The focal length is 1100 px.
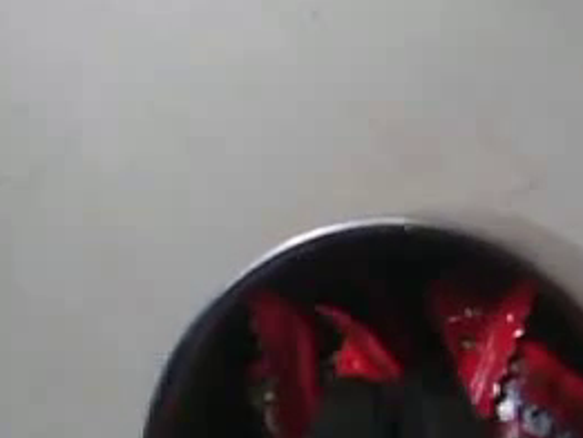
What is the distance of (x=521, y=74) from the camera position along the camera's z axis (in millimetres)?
216

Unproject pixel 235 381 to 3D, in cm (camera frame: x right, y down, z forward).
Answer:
(-0.8, 2.2, 15.6)

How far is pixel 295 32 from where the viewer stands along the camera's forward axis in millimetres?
233

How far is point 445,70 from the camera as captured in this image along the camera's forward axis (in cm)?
22.1

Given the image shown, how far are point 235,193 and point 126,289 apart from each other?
3.2 cm

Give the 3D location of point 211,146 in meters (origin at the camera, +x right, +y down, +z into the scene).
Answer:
(-0.017, -0.016, 0.237)

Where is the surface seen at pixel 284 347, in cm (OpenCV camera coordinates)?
(-0.1, 1.7, 15.2)

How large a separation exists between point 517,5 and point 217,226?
0.078 m

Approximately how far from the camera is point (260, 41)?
0.235 meters

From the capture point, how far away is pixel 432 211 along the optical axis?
22.0 centimetres

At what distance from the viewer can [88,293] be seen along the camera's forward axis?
24.4 cm

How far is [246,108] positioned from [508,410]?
0.108 meters

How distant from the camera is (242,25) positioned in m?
0.237

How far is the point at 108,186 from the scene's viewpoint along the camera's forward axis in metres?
0.245

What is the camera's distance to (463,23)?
220mm
